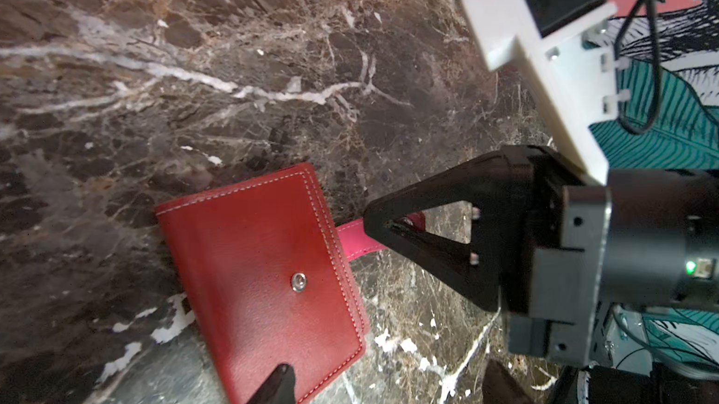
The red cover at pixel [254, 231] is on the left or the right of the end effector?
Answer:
left
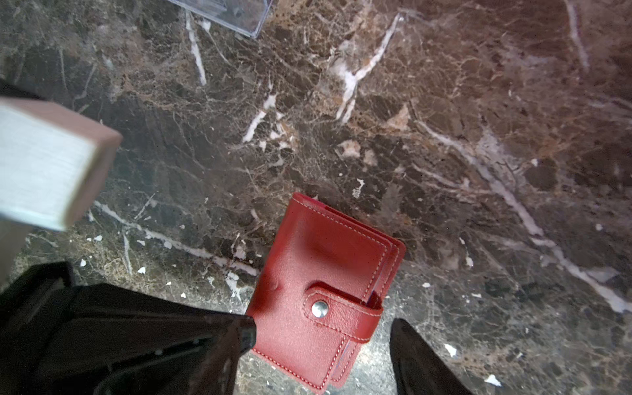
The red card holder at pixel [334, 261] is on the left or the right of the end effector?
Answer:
right
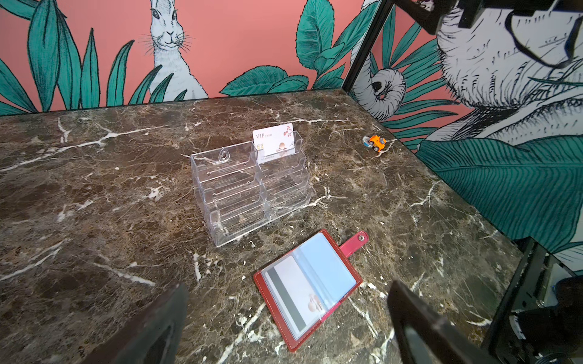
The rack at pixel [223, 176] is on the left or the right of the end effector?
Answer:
left
